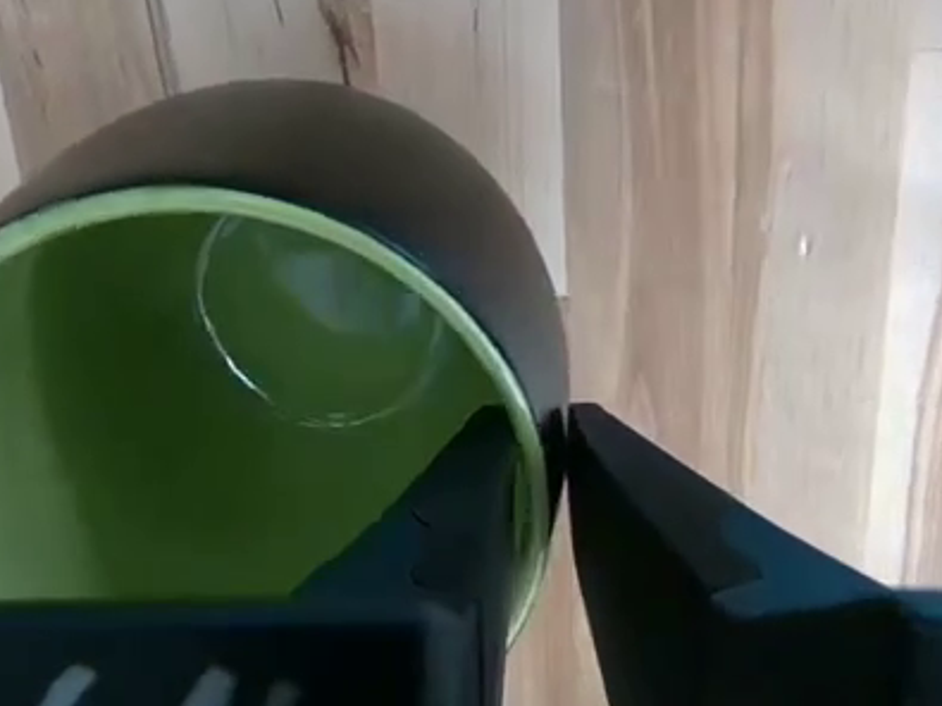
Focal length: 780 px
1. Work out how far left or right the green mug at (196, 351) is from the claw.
Left 2.7 in.
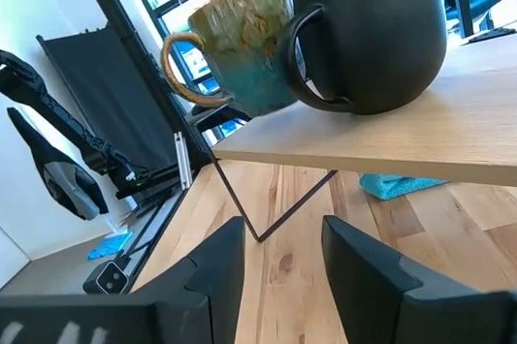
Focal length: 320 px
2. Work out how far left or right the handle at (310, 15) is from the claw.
Right 0.9 in.
